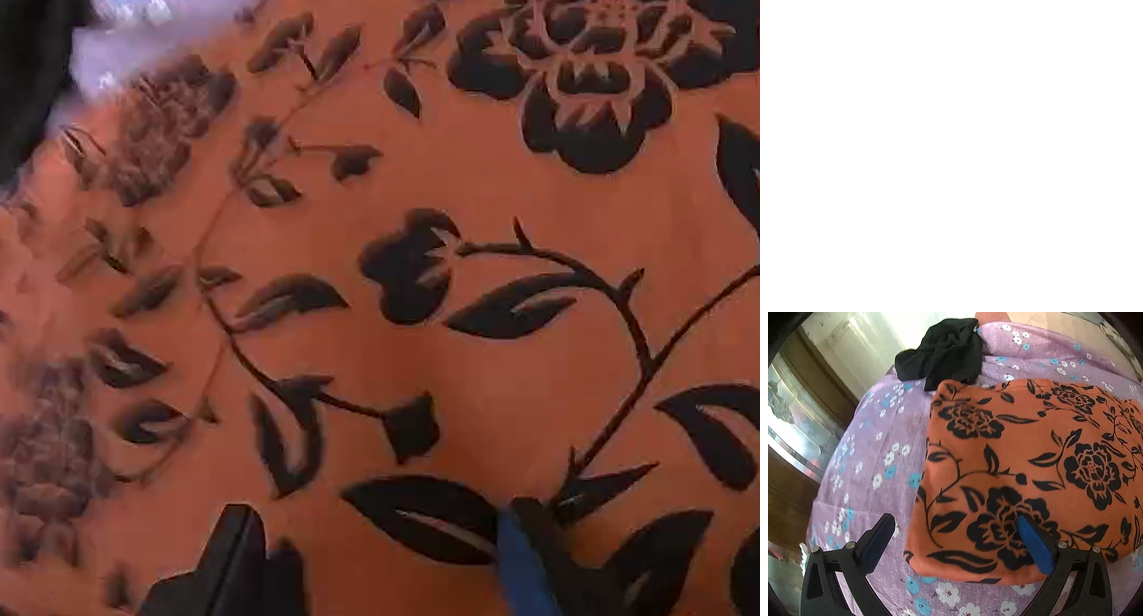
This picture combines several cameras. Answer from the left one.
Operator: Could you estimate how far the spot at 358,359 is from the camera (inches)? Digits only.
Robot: 5.8
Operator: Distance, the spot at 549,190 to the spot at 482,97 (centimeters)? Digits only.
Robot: 3.6
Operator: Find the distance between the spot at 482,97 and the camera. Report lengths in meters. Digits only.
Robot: 0.161
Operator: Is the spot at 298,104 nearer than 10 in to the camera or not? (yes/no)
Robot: Yes.
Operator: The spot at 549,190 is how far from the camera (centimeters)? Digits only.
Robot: 14.1
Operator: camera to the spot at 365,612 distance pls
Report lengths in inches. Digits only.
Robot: 4.8
